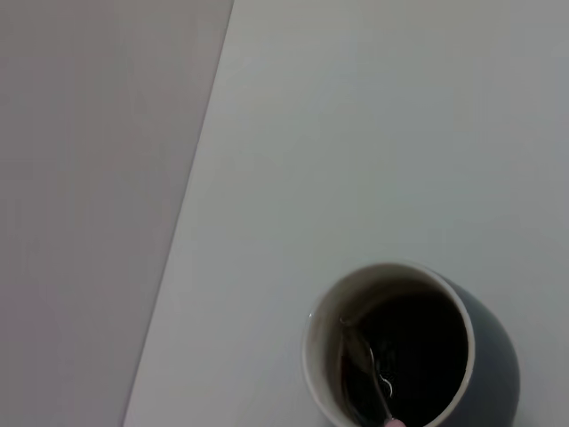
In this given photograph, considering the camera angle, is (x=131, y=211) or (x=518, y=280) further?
(x=131, y=211)

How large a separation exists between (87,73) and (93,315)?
0.176 m

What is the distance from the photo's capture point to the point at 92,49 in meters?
0.398

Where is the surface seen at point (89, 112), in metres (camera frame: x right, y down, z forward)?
(-0.137, -0.075, 0.395)

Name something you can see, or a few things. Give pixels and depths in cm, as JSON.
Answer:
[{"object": "cup", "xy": [496, 356], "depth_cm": 29.6}]

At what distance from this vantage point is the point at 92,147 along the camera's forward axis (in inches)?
15.66

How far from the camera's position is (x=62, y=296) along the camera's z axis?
0.372 m

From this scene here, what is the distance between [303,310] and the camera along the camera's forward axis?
0.383 meters

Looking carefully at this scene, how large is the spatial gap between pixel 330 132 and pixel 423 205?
0.351 ft

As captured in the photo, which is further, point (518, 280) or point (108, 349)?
point (108, 349)

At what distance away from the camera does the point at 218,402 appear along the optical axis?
1.272ft

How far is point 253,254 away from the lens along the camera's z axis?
16.76 inches

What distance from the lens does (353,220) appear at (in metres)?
0.391

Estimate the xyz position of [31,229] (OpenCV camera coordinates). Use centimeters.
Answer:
(-15.9, 0.9, 35.1)

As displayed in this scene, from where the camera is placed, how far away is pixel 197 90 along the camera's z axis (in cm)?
51.0

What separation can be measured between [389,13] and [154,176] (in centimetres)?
24.0

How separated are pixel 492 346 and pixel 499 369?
12mm

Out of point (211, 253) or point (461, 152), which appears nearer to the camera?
point (461, 152)
